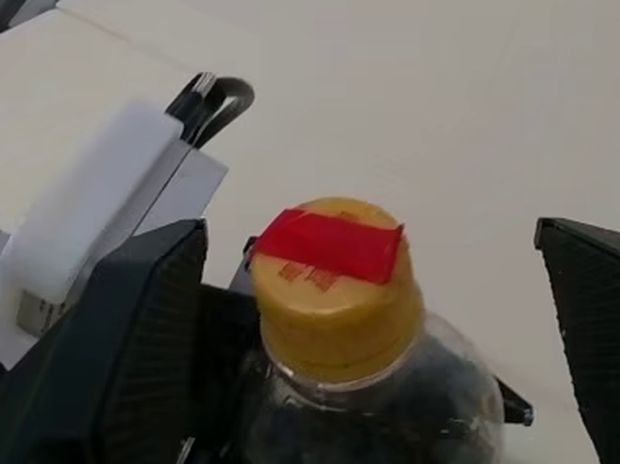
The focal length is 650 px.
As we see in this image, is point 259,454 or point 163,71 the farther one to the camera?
point 163,71

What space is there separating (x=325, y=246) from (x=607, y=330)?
0.044 metres

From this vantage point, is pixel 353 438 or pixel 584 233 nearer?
pixel 584 233

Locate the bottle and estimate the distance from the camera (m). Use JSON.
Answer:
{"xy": [364, 399], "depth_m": 0.123}

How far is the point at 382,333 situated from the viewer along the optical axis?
0.353 ft

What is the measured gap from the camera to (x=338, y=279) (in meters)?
0.105

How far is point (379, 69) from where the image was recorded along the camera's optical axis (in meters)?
0.453

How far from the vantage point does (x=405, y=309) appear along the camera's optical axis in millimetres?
109

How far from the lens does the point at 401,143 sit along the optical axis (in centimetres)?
38.9

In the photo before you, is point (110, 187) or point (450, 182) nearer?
point (110, 187)

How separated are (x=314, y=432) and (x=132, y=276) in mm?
66

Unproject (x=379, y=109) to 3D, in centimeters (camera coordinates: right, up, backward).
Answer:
(4.5, 8.1, -41.9)

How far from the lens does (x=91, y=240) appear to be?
12.2 centimetres

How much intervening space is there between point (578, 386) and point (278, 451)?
0.065 metres

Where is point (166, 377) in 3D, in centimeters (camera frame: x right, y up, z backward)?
(-1.8, -1.8, -8.0)

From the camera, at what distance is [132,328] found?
6.9cm

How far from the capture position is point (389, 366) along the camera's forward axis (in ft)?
0.375
